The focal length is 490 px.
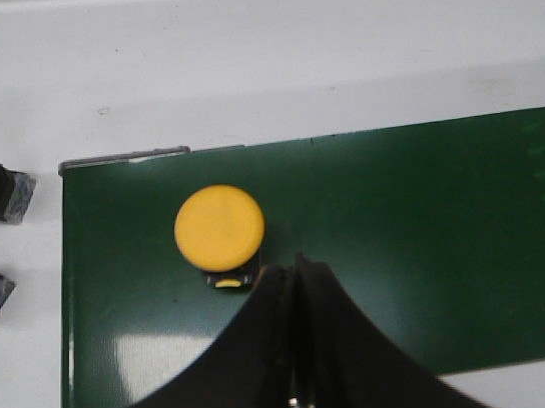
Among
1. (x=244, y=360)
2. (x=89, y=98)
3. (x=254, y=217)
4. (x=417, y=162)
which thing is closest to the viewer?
(x=244, y=360)

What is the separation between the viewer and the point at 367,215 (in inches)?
11.33

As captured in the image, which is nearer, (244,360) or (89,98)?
(244,360)

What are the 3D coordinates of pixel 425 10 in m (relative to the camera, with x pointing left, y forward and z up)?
(-0.128, 0.405, 0.163)

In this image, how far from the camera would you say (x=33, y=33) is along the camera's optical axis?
0.412 m

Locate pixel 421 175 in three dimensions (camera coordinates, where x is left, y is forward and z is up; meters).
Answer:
(-0.090, 0.293, 0.017)

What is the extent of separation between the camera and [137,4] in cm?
41.7

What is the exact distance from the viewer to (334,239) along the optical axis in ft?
0.934

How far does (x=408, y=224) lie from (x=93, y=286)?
183mm

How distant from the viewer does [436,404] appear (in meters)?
0.063

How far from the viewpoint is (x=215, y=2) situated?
41.5 cm

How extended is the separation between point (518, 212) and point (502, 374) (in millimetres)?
115

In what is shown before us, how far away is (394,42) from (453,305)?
0.227 meters

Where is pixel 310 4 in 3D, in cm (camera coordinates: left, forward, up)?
(-3.2, 41.2, 17.0)

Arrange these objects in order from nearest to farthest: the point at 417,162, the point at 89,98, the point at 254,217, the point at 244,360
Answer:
1. the point at 244,360
2. the point at 254,217
3. the point at 417,162
4. the point at 89,98

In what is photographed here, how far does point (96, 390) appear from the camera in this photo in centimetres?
26.8

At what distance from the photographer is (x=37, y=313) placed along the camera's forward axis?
0.348 meters

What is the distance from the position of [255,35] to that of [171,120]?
101mm

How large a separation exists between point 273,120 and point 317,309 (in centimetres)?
30.0

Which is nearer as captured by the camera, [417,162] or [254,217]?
[254,217]

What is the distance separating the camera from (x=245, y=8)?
0.412 m

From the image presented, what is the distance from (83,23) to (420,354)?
0.362 meters

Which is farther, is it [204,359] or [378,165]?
[378,165]
